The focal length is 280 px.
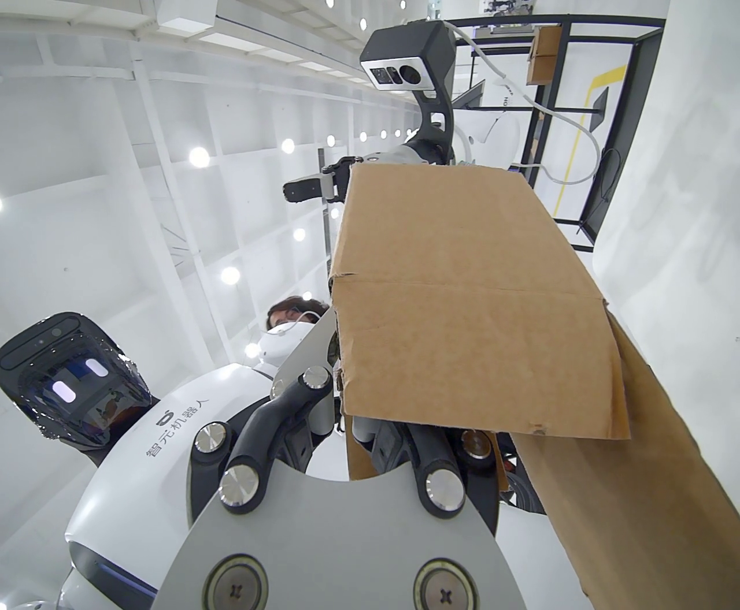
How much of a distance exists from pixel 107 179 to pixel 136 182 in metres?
0.28

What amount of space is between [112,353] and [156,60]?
13.407 ft

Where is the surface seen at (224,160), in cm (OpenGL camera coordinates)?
(-167.6, 197.3, -373.7)

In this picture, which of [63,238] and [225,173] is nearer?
[63,238]

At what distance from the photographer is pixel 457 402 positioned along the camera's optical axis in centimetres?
6.5

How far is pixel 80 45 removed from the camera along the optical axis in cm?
234.0

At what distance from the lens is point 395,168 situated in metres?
0.12

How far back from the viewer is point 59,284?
262.2cm

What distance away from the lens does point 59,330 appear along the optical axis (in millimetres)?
414

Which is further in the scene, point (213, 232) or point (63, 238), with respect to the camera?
point (213, 232)

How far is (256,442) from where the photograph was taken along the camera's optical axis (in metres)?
0.07

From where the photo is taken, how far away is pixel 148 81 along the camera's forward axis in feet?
9.37

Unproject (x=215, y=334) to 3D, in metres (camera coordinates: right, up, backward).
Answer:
(-1.916, -0.436, -4.074)

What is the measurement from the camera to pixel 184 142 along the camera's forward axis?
10.774ft

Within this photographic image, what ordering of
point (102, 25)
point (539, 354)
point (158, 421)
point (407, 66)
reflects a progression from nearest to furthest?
point (539, 354) < point (407, 66) < point (158, 421) < point (102, 25)

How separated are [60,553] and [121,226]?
387.3 cm

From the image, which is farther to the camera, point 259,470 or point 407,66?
point 407,66

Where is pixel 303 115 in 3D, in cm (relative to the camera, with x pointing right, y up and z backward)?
(-75.0, 324.1, -460.5)

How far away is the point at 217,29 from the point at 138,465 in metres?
4.32

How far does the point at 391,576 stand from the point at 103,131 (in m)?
3.97

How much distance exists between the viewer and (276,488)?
63 mm

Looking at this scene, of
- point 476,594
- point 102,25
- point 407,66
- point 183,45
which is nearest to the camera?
point 476,594

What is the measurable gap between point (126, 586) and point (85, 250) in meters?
3.58
